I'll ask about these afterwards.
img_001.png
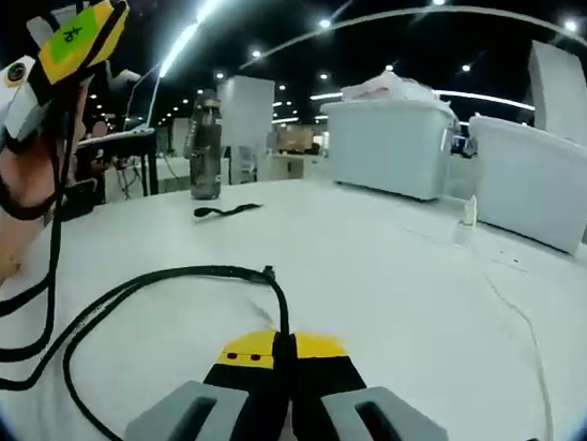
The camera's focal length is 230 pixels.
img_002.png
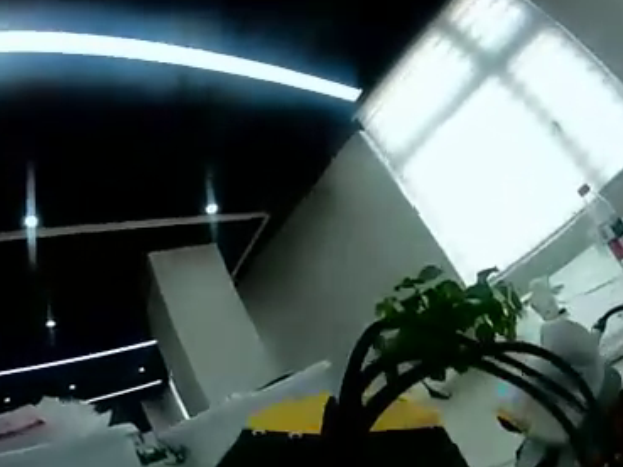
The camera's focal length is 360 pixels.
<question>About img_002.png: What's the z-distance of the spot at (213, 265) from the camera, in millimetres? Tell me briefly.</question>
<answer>Roughly 3432 mm.</answer>
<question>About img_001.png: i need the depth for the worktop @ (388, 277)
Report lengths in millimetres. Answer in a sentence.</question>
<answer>The worktop @ (388, 277) sits about 202 mm away.</answer>
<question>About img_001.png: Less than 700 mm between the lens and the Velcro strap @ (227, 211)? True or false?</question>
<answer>true</answer>
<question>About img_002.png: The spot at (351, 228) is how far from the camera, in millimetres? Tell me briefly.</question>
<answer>Estimated at 3225 mm.</answer>
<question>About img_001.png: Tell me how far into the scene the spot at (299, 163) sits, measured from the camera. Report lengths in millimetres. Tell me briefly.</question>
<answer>Depth: 3685 mm.</answer>
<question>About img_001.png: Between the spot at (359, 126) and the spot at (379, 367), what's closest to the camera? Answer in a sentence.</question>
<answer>The spot at (379, 367) sits closer.</answer>
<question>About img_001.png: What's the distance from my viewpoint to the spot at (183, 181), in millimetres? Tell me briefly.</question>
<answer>Around 1888 mm.</answer>
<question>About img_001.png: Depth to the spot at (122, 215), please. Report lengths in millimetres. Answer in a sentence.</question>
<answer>That's 348 mm.</answer>
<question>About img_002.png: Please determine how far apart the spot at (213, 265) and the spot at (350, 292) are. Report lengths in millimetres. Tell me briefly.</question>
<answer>Looks like 1360 mm.</answer>
